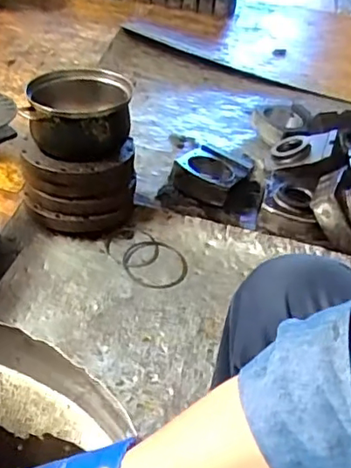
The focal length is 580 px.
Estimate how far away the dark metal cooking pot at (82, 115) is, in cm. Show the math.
Edge pixels: (18, 110), (130, 110)
Real span: about 25.3 cm
Span in the image = 130 - 18 = 112 px
Distance = focal length * real span / span in the image = 580 * 25.3 / 112 = 131.0 cm
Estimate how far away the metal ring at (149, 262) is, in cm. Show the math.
Edge pixels: (121, 262), (187, 263)
Real span: about 14.4 cm
Span in the image = sqrt((187 - 121)^2 + (263 - 262)^2) = 66 px
Distance = focal length * real span / span in the image = 580 * 14.4 / 66 = 126.5 cm
